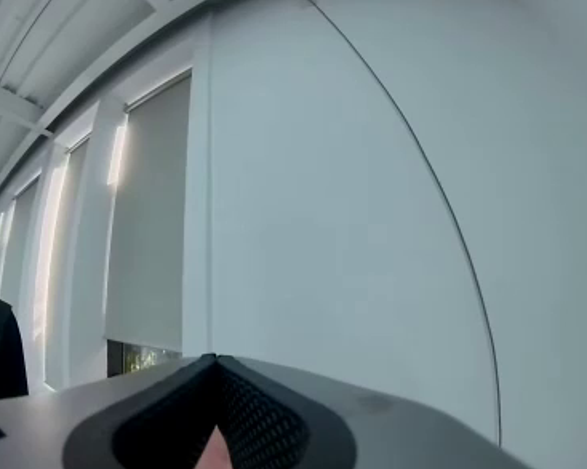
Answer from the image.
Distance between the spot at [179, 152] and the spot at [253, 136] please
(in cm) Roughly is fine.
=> 57 centimeters
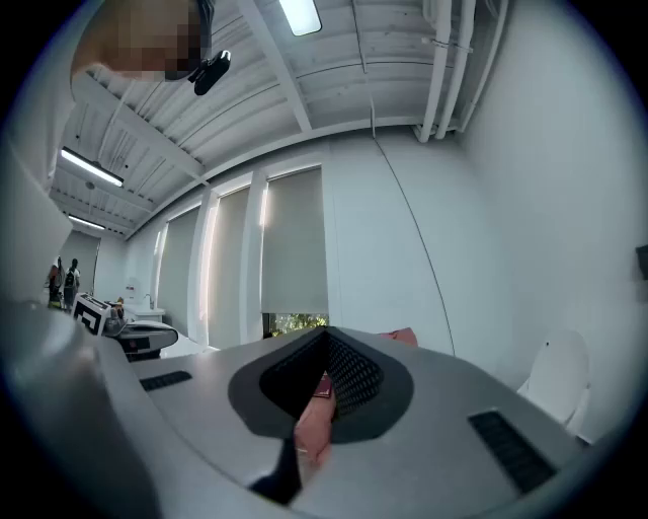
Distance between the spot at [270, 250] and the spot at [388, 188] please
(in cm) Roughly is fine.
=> 130 centimeters
